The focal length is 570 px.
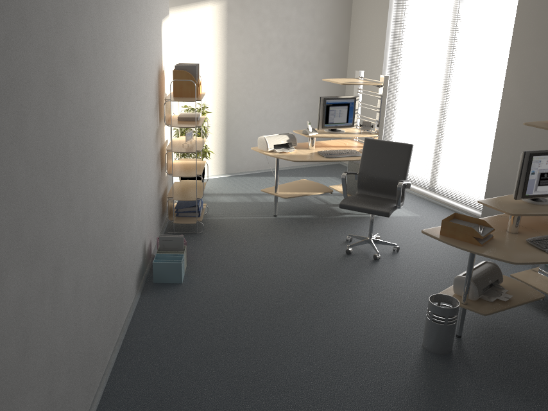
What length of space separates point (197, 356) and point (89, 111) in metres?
1.77

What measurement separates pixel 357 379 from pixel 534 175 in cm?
206

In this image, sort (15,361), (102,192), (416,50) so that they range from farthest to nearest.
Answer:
(416,50), (102,192), (15,361)

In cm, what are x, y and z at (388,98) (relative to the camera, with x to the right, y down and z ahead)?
(157, -146, 782)

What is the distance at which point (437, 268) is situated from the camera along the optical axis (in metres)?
5.35

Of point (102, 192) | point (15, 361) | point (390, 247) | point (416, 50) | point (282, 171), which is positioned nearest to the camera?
point (15, 361)

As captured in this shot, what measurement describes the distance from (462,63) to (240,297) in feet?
13.0

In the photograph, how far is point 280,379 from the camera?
12.0 ft

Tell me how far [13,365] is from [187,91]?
3.88 metres

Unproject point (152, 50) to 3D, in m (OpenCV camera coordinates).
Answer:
(-1.10, -1.40, 5.14)

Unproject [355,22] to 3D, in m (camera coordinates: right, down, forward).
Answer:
(1.16, -2.60, 8.13)

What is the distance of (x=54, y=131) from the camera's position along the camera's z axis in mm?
2582

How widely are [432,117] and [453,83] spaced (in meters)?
0.47

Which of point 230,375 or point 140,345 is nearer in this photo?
point 230,375

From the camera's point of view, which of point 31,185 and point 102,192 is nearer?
point 31,185

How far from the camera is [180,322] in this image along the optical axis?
426 cm

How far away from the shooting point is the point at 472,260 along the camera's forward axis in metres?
3.99

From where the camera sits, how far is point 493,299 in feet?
13.6

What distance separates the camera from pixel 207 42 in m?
7.27

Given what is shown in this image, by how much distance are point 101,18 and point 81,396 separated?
217 cm

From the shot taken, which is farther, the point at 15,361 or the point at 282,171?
the point at 282,171

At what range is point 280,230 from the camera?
609cm

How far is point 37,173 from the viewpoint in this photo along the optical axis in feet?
7.83
